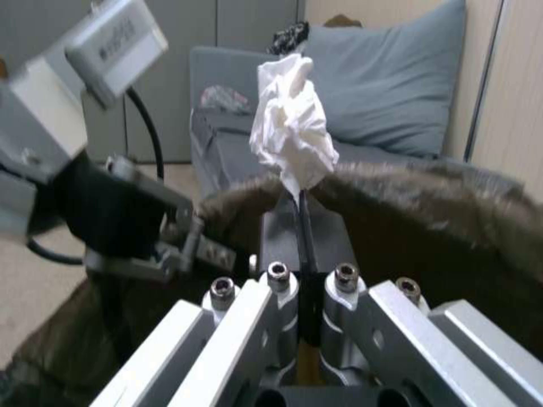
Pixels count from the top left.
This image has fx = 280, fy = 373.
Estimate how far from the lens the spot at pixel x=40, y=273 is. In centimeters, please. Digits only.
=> 73.4
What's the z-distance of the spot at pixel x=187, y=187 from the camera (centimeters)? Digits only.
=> 142.7
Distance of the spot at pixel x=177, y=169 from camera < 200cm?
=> Yes.
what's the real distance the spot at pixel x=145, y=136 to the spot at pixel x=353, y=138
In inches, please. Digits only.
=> 49.1
